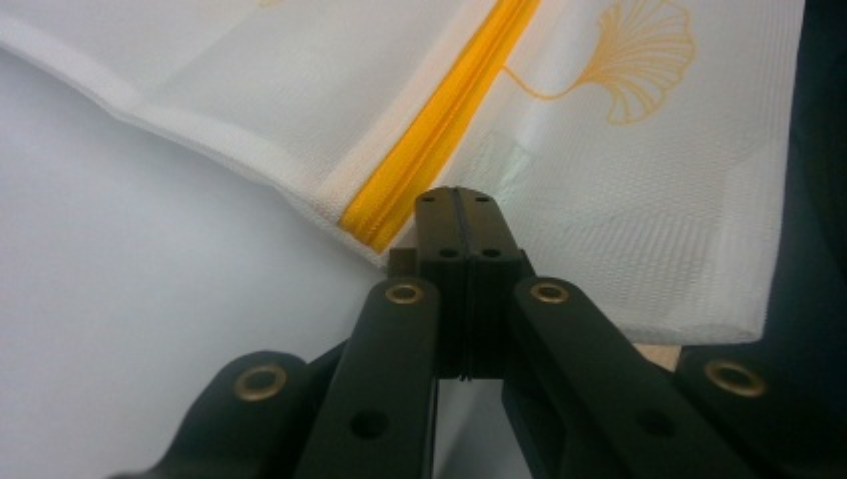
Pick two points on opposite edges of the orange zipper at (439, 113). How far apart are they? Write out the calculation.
Real size ~ 1.4 cm
Endpoints: (425, 104), (464, 131)
Apparent size = sqrt((464 - 425)**2 + (131 - 104)**2) = 47 px
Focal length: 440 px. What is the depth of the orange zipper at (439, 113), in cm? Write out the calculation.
Depth = focal length * real size / apparent size = 440 * 1.4 / 47 = 13.1 cm
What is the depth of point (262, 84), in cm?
12.6
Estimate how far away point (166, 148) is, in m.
0.128
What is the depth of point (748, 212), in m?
0.101
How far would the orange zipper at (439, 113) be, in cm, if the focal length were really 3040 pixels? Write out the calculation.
Depth = focal length * real size / apparent size = 3040 * 1.4 / 47 = 90.6 cm
